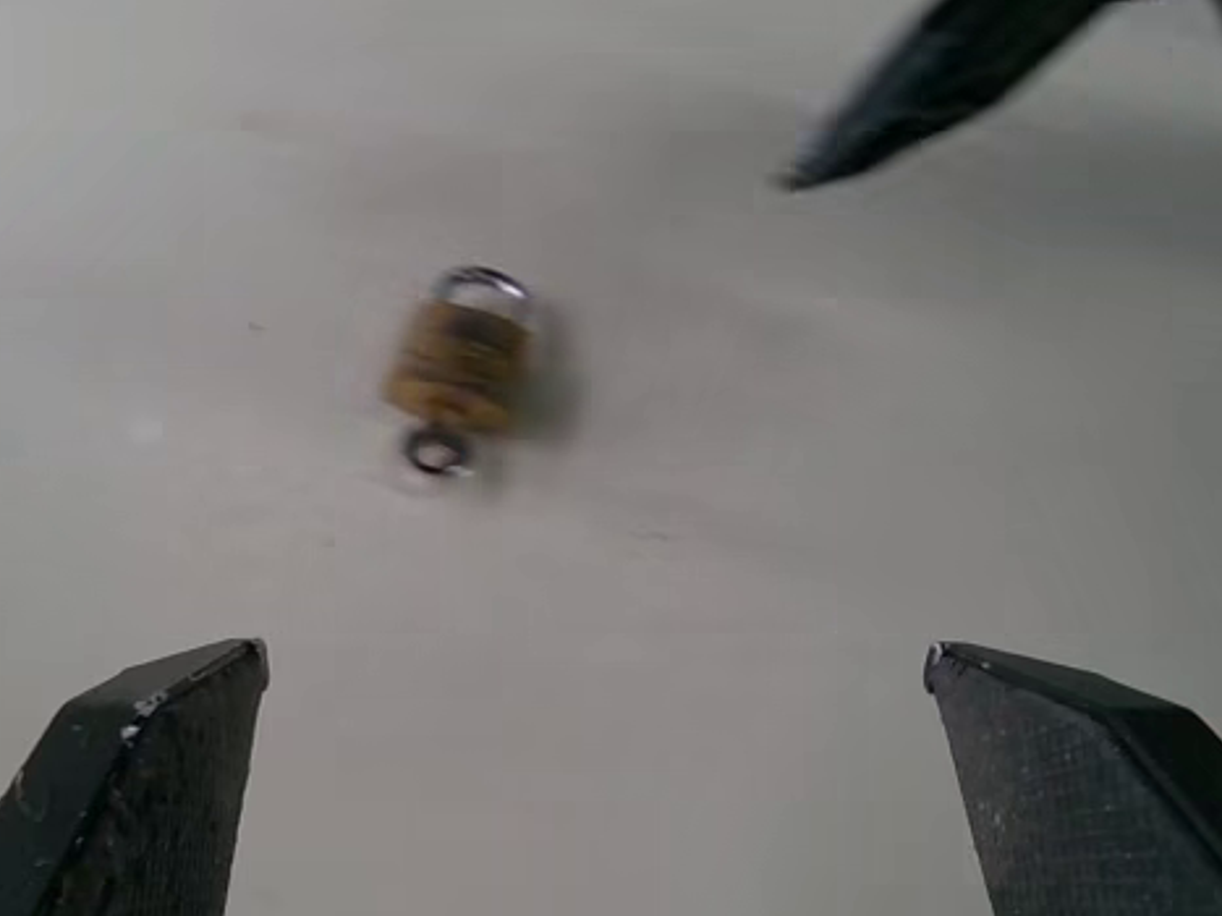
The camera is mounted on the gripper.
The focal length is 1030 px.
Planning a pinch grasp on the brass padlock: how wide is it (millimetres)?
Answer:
25
